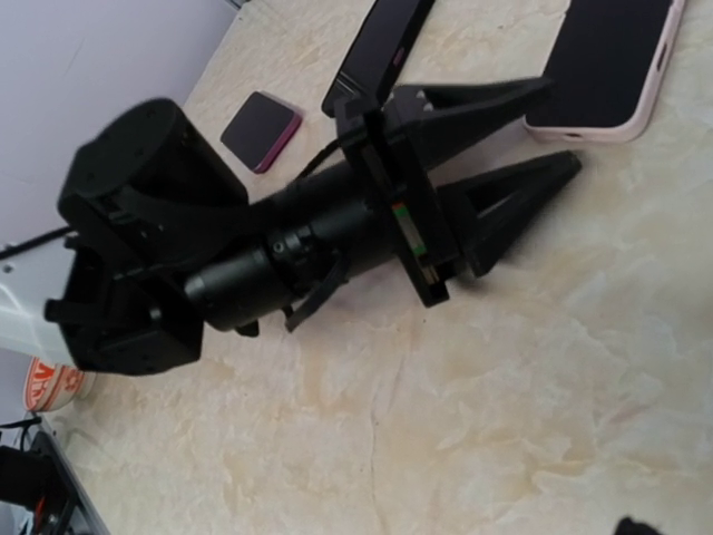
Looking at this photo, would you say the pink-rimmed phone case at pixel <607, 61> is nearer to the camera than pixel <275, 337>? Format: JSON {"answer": true}
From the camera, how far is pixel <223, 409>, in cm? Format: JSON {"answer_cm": 41.9}
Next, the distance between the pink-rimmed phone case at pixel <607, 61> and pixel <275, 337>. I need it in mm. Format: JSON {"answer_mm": 285}
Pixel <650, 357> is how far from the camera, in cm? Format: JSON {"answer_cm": 22.1}
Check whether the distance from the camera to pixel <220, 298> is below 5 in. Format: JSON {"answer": false}
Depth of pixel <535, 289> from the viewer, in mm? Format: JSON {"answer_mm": 277}
